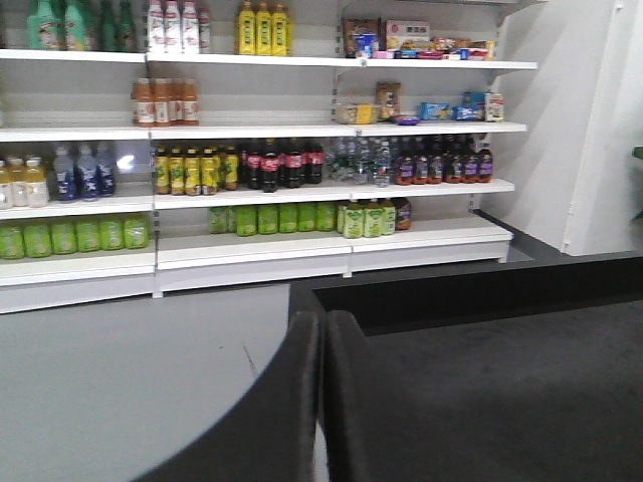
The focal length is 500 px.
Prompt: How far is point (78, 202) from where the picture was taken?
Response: 7.3 feet from the camera.

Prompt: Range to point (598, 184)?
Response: 7.8 feet or so.

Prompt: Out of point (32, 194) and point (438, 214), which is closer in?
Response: Pretty sure it's point (32, 194).

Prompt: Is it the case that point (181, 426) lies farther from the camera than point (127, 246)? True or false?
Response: false

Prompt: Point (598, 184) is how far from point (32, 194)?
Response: Just about 8.3 feet.

